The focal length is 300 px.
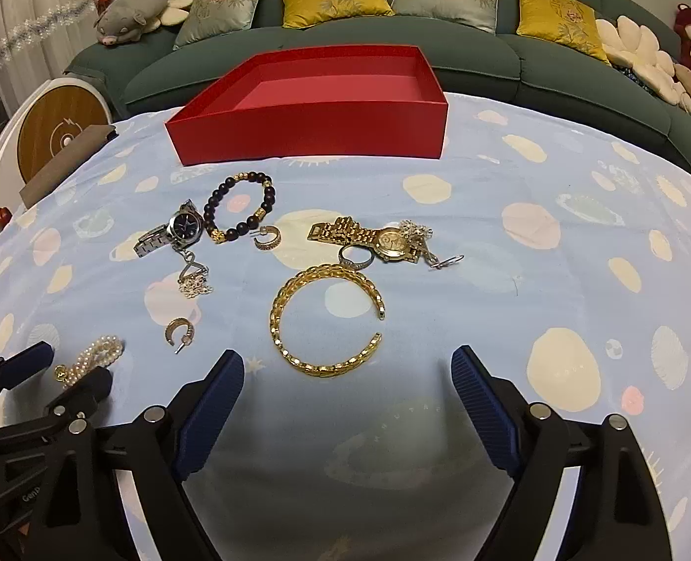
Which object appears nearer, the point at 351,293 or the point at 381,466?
the point at 381,466

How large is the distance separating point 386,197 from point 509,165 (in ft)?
0.397

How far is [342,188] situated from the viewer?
8.23 inches

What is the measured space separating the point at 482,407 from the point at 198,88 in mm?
1104

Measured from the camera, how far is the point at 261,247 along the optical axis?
18.2cm

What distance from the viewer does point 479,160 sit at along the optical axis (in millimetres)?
223

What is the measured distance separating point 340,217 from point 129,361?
0.155 meters

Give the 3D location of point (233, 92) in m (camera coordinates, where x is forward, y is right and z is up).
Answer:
(0.317, -0.144, 0.240)

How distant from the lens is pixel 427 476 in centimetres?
10.4

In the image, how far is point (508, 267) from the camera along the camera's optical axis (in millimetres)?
160

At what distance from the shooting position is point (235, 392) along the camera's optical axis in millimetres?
108

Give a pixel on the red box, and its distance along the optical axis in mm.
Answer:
[314,108], 198 mm

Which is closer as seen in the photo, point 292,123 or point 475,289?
point 475,289

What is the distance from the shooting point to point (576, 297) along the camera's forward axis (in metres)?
0.143

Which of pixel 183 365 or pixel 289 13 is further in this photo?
pixel 289 13

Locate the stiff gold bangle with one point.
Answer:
(327, 317)

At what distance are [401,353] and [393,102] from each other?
16.8 centimetres

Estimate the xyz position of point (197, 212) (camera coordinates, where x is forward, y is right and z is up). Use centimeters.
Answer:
(19.4, -10.6, 4.8)

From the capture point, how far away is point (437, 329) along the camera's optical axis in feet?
0.469
